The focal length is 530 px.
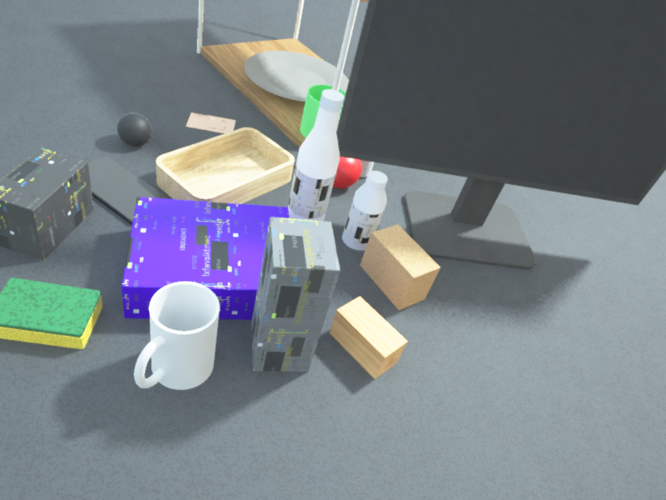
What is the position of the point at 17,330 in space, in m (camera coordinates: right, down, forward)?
(-0.351, 0.089, 0.585)

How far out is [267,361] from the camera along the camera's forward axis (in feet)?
2.049

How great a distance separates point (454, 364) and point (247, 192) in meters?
0.415

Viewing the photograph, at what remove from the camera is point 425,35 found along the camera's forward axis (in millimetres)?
691

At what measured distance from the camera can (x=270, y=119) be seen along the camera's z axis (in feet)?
3.496

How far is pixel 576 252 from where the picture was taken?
96.0cm

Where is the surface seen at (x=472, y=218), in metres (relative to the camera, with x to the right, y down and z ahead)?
(0.245, -0.055, 0.925)

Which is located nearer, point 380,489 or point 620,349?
point 380,489

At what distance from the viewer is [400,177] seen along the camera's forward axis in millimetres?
1016

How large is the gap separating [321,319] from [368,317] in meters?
0.109

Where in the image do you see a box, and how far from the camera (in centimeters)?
[399,266], 73.2 centimeters

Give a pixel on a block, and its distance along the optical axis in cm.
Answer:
(367, 337), 65.0 cm

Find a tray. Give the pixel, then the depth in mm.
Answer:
(225,168), 911 mm

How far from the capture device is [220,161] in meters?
0.924

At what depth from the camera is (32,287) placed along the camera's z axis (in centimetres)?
62.1

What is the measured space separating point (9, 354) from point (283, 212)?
1.251ft

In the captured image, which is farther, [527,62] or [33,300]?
[527,62]

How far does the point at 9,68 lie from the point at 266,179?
569 millimetres

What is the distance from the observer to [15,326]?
0.580m

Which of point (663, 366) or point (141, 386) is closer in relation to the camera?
point (141, 386)

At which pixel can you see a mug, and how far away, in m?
[176,349], 0.546 m
